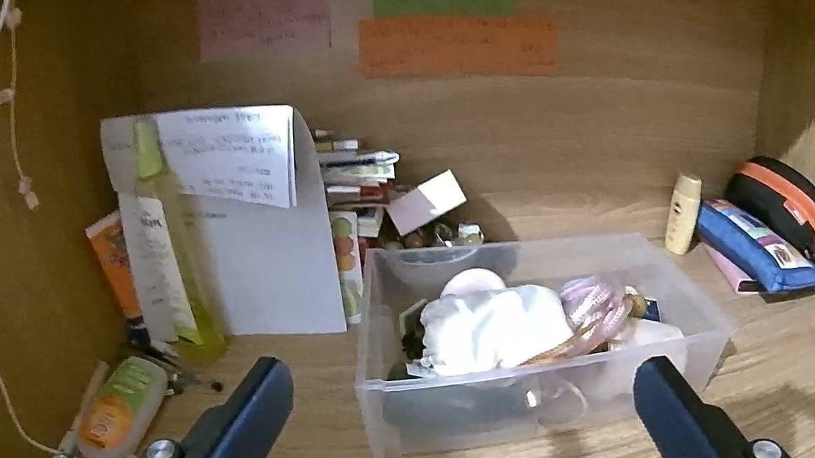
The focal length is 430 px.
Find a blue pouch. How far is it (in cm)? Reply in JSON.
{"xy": [763, 258], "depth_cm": 37.4}
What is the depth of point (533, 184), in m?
0.487
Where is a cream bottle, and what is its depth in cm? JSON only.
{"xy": [684, 223], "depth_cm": 48.1}
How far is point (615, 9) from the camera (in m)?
0.407
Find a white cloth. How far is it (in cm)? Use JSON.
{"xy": [499, 327], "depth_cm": 24.8}
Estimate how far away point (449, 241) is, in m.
0.411
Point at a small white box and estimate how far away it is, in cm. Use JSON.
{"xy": [430, 202], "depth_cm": 40.0}
